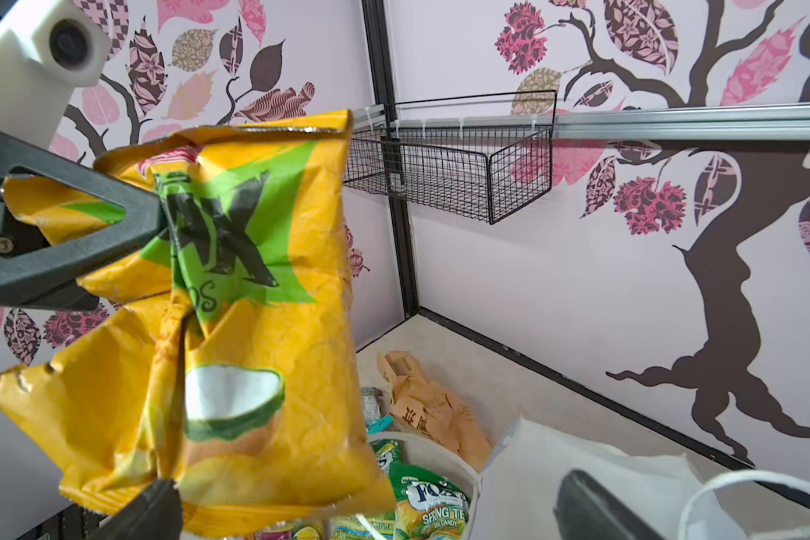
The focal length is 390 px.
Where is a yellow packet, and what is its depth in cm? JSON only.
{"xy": [203, 392], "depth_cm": 12.3}
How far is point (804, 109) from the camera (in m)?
0.36
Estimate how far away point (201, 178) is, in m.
0.15
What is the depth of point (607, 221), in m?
0.58
